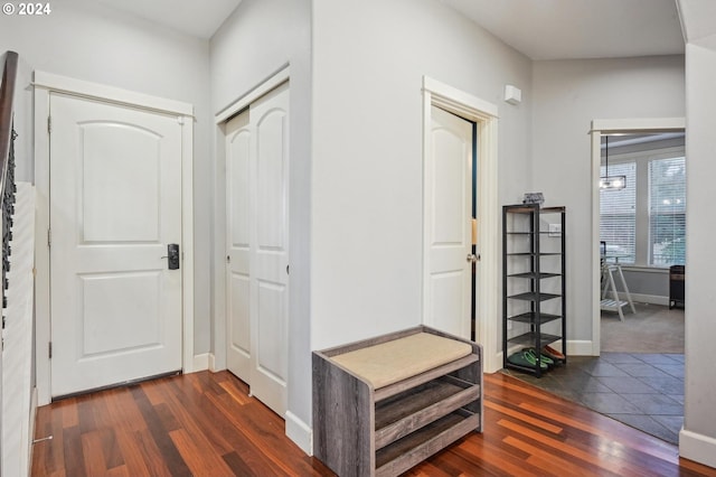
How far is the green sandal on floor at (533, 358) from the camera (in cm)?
312.3
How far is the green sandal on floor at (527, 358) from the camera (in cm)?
310.2
